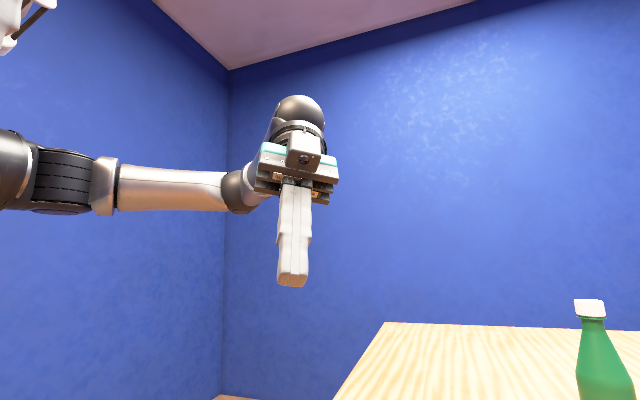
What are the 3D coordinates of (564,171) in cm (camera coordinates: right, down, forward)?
(142.5, -16.6, 175.4)

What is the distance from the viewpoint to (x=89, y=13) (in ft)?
5.256

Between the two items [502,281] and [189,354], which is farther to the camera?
[189,354]

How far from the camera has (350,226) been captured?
7.002 feet

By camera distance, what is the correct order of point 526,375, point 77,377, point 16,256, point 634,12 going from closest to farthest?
1. point 526,375
2. point 16,256
3. point 77,377
4. point 634,12

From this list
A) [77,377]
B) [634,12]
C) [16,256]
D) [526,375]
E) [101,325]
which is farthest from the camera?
[634,12]

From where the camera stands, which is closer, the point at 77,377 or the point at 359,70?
the point at 77,377

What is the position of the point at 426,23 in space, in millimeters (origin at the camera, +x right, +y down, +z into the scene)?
(776, -1286, 2194)

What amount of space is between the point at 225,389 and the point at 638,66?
3.377m

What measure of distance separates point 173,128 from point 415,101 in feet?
5.567

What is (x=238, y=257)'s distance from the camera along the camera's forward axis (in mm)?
2404

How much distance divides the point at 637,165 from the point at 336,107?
182.4 cm

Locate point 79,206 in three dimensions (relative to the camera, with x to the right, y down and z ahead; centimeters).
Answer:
(-38.3, 1.0, 47.9)

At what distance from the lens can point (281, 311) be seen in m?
2.204

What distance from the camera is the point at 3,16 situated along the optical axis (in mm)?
103

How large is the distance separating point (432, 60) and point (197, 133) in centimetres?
180.4

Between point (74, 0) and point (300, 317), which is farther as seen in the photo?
point (300, 317)

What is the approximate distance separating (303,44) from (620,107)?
6.985 feet

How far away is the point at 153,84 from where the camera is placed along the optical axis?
6.404 feet

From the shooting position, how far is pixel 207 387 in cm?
214.3

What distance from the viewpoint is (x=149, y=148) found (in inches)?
73.86

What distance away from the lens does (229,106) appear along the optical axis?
2.695 meters

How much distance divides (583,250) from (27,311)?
269.9cm
